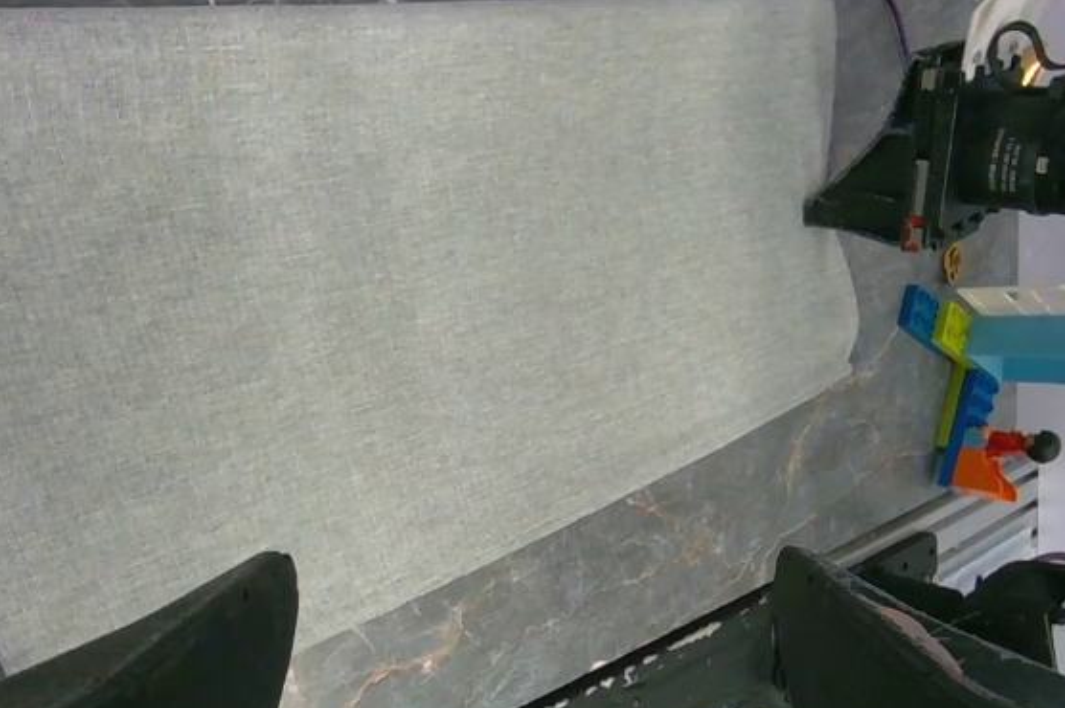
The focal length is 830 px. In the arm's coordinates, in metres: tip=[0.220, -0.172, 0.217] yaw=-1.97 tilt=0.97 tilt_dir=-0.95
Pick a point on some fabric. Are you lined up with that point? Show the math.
Fabric: pixel (328, 282)
Where the gripper would land if lowered vertically: (206, 464)
Error right in the image ≈ 0.050 m
Error up in the image ≈ 0.071 m
Image right, in the arm's axes = (cos(yaw), sin(yaw)) = (cos(-1.97), sin(-1.97)) = (-0.389, -0.921)
Image up, in the arm's axes = (-sin(yaw), cos(yaw)) = (0.921, -0.389)
Move = error right × image right + error up × image up = 0.050 × (-0.389, -0.921) + 0.071 × (0.921, -0.389) = (0.046, -0.074) m
Target = tip + move = (0.220, -0.172) + (0.046, -0.074) = (0.266, -0.246) m
Length of the move = √(0.046² + (-0.074)²) = 0.087 m
Lined up (within 0.02 m)? 0.087 ≥ 0.02, so no
